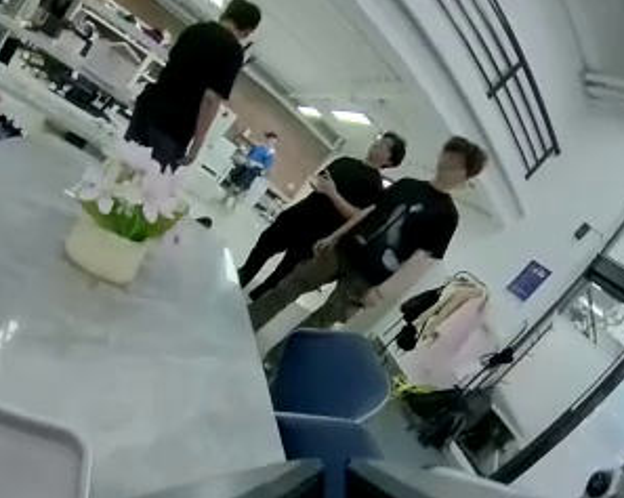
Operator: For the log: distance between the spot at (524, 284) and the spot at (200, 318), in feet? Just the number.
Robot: 11.7
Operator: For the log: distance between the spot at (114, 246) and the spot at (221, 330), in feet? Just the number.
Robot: 0.8
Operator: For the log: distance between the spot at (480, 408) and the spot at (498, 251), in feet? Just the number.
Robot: 6.2
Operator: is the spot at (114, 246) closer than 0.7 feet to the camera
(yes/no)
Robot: No.
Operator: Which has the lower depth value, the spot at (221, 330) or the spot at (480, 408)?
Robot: spot at (221, 330)
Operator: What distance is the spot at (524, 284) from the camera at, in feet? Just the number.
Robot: 10.0
